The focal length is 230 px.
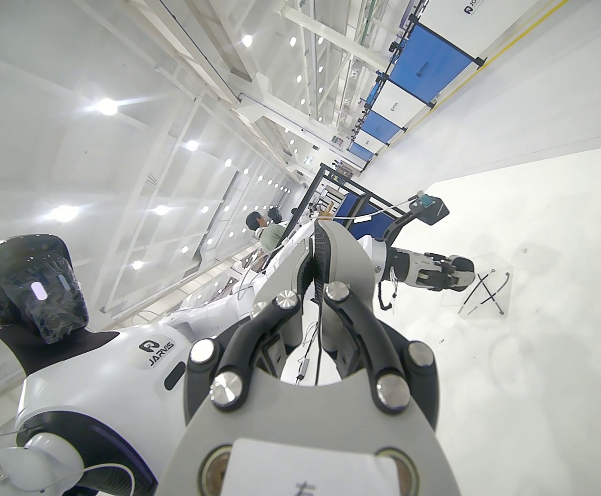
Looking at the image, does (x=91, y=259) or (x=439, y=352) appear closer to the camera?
(x=439, y=352)

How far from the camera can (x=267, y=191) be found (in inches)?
255.11

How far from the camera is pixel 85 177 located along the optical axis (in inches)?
105.78

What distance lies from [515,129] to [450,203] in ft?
5.520

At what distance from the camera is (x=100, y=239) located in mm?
3285

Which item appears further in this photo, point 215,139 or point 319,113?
point 319,113

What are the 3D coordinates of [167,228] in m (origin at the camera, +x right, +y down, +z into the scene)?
(-2.956, -0.164, 4.598)

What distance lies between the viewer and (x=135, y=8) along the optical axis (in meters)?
2.146

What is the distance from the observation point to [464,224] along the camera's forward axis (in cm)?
51.9

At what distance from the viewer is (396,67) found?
388.9 centimetres

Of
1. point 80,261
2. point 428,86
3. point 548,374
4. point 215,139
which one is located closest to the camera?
point 548,374

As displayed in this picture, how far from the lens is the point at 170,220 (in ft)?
14.891

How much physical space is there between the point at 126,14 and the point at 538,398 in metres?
3.984

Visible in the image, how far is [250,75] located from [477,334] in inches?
196.50

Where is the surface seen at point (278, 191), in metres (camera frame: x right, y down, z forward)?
(-0.811, -1.302, 6.481)

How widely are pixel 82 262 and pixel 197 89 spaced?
3.307 metres

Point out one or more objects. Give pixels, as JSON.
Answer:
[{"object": "held zip tie", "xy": [319, 338]}]

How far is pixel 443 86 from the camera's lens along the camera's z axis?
3.774 meters
